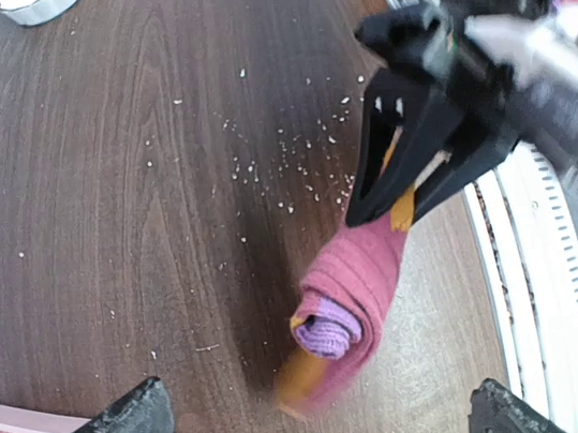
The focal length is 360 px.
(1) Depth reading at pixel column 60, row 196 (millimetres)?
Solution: About 291 mm from the camera.
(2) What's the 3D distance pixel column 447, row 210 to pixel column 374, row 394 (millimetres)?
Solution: I get 171 mm.
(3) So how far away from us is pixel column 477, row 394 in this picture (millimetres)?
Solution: It's roughly 85 mm from the lens.
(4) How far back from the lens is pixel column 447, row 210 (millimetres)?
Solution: Looks like 301 mm.
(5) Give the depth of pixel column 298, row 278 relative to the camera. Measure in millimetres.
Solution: Its depth is about 279 mm.
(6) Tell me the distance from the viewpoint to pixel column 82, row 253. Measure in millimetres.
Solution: 277 mm, roughly.
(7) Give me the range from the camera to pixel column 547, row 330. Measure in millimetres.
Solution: The camera is 269 mm from pixel column 547, row 330.
